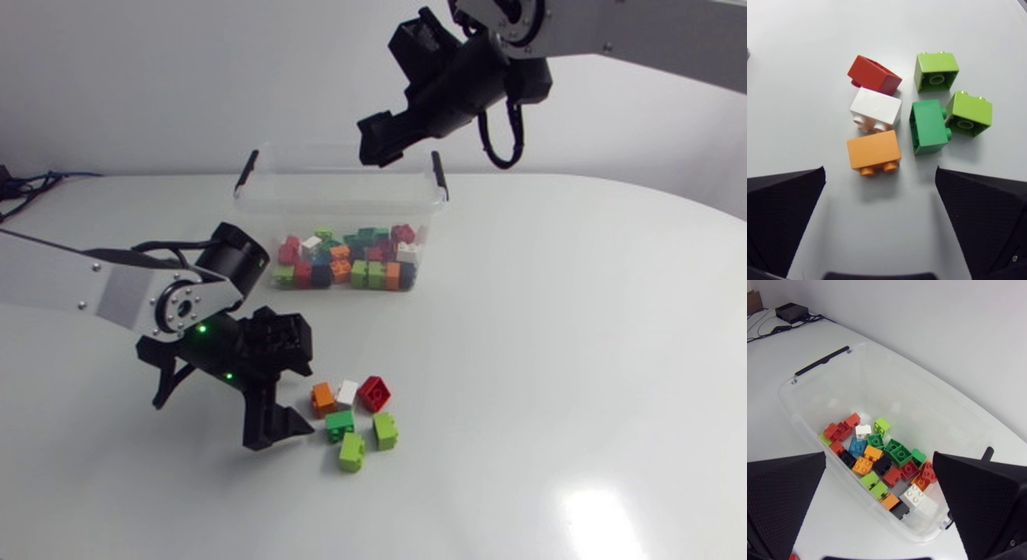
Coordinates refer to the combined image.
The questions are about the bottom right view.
Estimate the distance that separates the container at pixel (896, 365) and pixel (785, 473). Use cm.
Answer: about 26 cm
From where the camera is, is the container at pixel (896, 365) the more distant one compared to pixel (752, 454)? (Y/N)
Answer: N
Is it pixel (883, 386) or pixel (840, 333) that's farther from the camera?
Answer: pixel (840, 333)
Compute the depth of pixel (850, 459) in camera coordinates. Use cm.
Answer: about 33 cm
Between pixel (800, 494) and pixel (958, 313), how much farther out is the latter in cm?
Answer: about 30 cm
